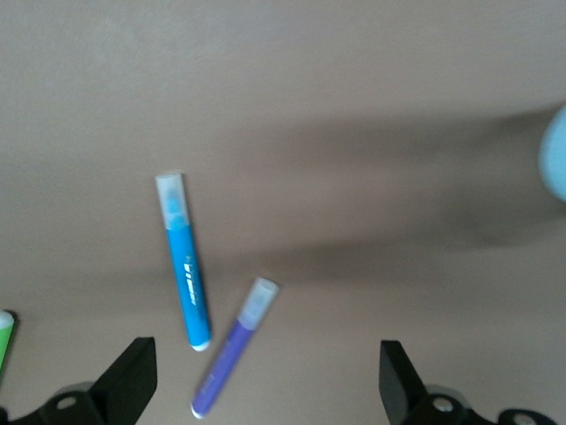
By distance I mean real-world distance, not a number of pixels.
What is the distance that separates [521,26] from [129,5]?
0.765ft

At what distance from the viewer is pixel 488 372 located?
0.995ft

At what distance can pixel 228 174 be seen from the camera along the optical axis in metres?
0.254

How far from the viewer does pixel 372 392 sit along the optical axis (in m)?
0.312

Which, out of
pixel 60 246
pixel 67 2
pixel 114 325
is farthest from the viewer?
pixel 114 325

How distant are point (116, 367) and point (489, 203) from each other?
9.58 inches

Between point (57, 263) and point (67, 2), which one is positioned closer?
point (67, 2)

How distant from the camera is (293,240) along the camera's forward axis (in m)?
0.269

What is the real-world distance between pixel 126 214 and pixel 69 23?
4.78 inches

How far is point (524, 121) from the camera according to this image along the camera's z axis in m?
0.238

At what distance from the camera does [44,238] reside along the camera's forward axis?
27.3 centimetres

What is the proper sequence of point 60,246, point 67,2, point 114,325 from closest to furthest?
point 67,2
point 60,246
point 114,325

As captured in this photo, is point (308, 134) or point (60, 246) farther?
point (60, 246)

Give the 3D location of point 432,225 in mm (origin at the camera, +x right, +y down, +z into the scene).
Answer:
(105, 9, 263)

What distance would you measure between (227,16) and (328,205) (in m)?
0.133

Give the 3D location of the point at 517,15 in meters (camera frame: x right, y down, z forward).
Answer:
(0.140, -0.117, 0.218)

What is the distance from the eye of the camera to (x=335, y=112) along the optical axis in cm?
24.0

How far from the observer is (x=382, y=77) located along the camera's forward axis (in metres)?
0.232

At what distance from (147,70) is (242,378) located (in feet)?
0.783

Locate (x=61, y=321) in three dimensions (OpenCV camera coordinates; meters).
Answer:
(-0.169, 0.083, 0.295)

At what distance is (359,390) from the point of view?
31.1 centimetres

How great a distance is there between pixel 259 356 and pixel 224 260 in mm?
87
